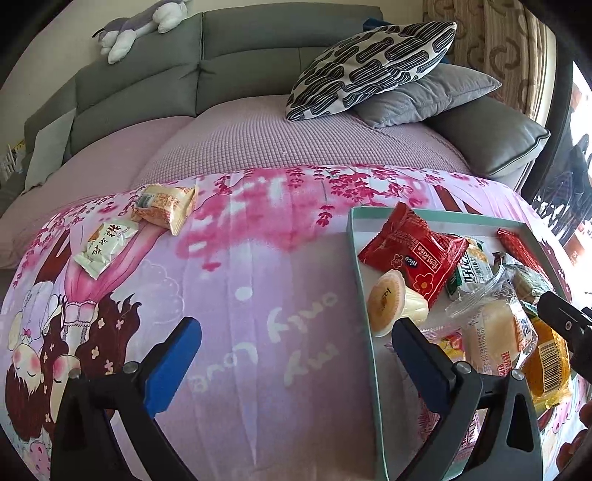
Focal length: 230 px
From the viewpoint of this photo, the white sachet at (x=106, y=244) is 20.2 cm away.
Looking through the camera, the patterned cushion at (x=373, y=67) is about 30.0 cm away.
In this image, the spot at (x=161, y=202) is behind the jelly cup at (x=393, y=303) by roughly 7.3 cm.
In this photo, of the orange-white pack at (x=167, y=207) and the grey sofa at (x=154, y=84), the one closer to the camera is the orange-white pack.
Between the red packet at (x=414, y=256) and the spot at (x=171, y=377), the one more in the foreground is the spot at (x=171, y=377).
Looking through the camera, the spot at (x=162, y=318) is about 16.6 cm away.
